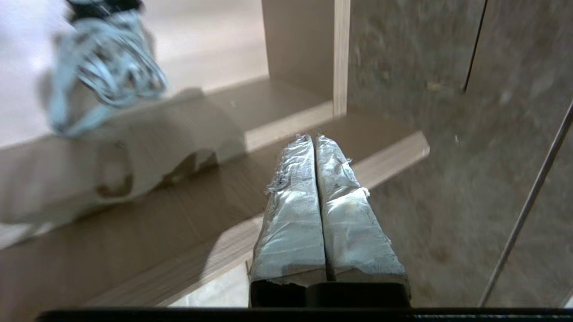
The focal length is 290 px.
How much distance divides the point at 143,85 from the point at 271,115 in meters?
0.117

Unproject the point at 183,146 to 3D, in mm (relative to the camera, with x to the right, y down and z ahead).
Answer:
(-81, -12, 222)

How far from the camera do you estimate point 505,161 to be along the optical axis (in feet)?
0.874

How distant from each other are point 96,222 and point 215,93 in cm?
17.8

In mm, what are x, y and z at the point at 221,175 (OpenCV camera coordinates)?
(-49, 10, 211)

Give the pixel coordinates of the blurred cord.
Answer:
(107, 67)

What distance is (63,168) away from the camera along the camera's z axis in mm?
203

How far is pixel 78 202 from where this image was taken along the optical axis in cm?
17.8

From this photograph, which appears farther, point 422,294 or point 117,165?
point 422,294

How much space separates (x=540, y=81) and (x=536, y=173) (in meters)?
0.080

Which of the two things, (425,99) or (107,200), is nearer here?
(107,200)

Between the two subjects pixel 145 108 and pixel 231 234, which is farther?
pixel 145 108

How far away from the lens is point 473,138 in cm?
28.3

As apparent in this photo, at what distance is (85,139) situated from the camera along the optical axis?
9.36 inches

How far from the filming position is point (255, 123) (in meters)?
0.244

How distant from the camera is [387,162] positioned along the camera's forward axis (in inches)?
8.79

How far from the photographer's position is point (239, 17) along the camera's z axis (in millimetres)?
298

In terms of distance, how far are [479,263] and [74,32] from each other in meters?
0.436
